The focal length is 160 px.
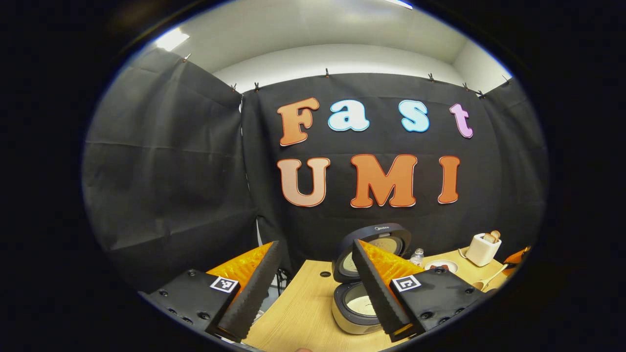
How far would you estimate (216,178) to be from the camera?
0.709 metres

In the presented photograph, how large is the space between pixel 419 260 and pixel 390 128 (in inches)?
29.58

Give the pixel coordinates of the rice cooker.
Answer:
(360, 297)

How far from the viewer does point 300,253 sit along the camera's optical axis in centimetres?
93.7

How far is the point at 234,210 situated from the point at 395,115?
43.29 inches

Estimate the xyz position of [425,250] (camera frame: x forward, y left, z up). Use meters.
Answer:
(0.653, -0.667, -0.490)

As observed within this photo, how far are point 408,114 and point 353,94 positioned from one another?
1.161 ft

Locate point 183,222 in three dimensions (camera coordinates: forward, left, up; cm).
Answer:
(45.3, 53.7, -21.0)

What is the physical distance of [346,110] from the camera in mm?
800

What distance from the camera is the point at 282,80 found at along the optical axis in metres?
0.924

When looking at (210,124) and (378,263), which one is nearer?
(378,263)

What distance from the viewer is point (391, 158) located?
72.8 cm

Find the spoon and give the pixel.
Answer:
(484,282)

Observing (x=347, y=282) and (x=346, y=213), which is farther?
(x=346, y=213)

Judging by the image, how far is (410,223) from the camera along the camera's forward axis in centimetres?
69.6

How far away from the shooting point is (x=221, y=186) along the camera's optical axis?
736 millimetres

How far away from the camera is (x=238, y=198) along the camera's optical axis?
33.64 inches

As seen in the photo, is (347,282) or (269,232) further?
(269,232)

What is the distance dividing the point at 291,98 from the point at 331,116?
318 mm
